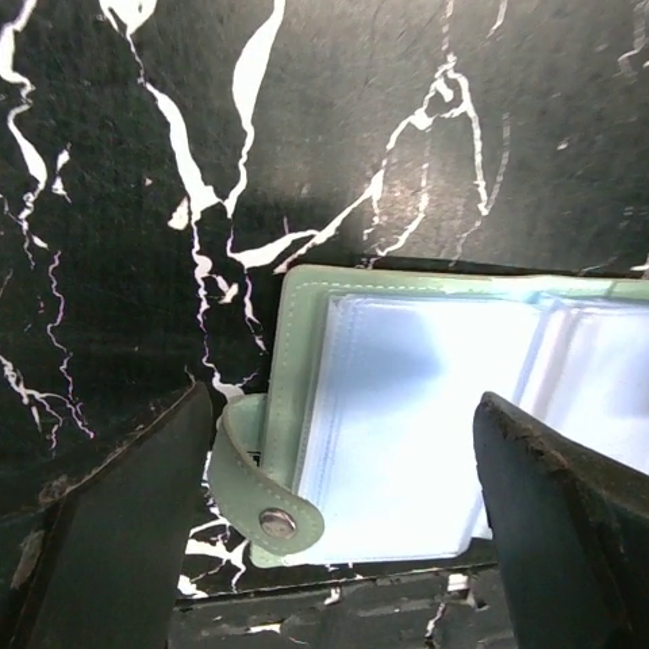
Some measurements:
how far to the card holder at (602, 350) from the fingertips
[inches]
Answer:
Roughly 3.6 in.
